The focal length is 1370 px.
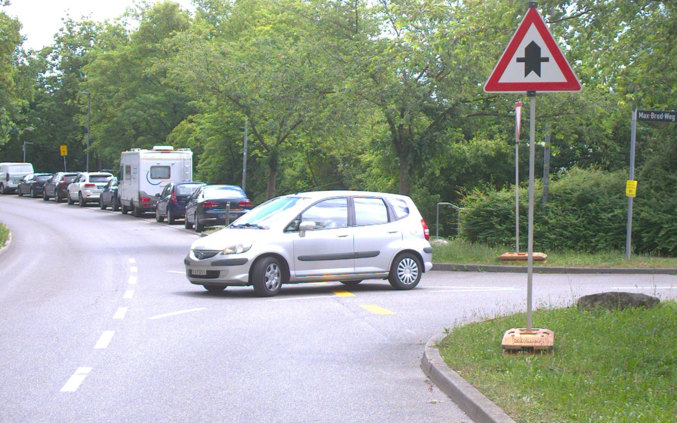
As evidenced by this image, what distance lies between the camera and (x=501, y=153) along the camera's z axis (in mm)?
35476

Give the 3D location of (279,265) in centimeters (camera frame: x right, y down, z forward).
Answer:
(-85, 77, 1941)

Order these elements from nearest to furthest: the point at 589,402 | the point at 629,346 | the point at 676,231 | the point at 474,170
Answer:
the point at 589,402
the point at 629,346
the point at 676,231
the point at 474,170

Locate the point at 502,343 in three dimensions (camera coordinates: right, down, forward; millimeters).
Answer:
(1446, 1154, 12052)

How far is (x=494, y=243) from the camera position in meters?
31.1

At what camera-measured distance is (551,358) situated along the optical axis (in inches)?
435

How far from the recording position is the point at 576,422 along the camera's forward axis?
8.43m

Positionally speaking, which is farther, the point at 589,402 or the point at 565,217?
the point at 565,217

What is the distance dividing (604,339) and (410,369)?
1985mm

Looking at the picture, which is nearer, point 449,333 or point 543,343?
point 543,343

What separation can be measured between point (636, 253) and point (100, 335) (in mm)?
13596

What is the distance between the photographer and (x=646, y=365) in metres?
11.0

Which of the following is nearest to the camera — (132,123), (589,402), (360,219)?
(589,402)

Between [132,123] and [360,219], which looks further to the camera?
[132,123]

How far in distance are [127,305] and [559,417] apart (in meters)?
10.5

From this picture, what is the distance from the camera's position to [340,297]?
19.6 m

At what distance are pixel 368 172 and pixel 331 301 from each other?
25.1 meters

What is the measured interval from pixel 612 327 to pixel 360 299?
258 inches

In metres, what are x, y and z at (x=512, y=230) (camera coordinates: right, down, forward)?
(3.90, 0.43, 30.62)

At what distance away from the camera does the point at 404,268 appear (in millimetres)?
20554

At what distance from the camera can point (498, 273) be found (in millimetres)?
24827

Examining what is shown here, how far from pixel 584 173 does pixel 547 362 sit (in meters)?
20.6

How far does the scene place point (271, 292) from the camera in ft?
67.4
